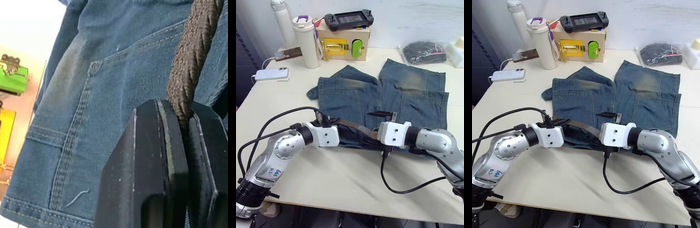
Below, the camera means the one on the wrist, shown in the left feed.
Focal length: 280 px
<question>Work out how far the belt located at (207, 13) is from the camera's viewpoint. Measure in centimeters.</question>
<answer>around 7.5 cm</answer>
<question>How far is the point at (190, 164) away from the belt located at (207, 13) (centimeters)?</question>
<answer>around 4.2 cm</answer>
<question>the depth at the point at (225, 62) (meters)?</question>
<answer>around 0.125 m</answer>
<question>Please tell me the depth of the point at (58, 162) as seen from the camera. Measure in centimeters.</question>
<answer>around 23.6 cm</answer>
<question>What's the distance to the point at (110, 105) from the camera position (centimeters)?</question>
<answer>around 22.5 cm</answer>
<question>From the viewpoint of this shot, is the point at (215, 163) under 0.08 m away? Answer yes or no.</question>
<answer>yes</answer>
